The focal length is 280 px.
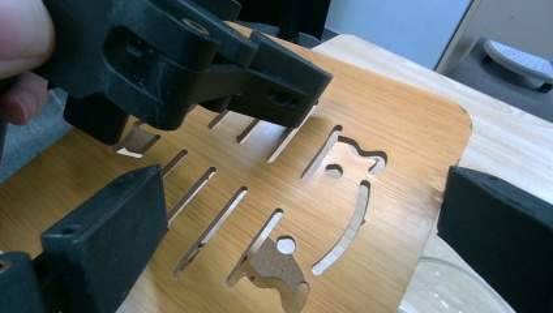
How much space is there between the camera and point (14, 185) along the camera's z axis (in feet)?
0.330

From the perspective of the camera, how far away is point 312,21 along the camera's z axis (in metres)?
1.477

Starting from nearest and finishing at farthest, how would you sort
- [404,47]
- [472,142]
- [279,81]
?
[279,81] < [472,142] < [404,47]

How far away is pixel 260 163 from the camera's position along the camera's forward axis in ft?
0.318

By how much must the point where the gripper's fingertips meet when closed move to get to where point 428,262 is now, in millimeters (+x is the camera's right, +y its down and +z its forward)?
(123, 86, 131)

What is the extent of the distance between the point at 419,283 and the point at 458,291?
0.105ft

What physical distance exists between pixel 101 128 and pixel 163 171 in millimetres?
25

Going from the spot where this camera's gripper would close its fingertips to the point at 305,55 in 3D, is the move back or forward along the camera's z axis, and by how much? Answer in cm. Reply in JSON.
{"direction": "forward", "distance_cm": 2.1}

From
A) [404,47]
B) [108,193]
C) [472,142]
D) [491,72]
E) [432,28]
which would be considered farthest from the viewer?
[491,72]

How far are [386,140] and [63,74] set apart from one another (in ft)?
0.299

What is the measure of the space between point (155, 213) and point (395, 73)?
1.500 feet

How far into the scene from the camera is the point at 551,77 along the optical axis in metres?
1.479

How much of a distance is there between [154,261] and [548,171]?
1.414 ft

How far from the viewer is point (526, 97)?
1.499 meters

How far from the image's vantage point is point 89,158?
104mm

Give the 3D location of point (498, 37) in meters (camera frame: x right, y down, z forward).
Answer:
(0.953, -0.508, 1.201)

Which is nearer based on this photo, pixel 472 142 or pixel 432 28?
pixel 472 142

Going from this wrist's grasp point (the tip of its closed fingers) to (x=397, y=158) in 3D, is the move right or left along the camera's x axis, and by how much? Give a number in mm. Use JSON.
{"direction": "right", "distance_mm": 30}

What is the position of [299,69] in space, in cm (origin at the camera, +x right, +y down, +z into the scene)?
(0.7, -2.7, 9.0)

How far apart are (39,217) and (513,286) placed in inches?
5.38

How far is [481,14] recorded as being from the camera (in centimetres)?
120.1

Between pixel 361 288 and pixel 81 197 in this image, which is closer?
pixel 361 288

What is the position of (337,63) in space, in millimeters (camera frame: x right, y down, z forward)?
(26, -39, 119)

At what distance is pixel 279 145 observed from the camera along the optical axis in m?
0.100

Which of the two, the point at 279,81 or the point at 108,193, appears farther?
the point at 279,81

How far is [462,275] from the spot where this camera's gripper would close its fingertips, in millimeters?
218

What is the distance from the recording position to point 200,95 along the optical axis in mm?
62
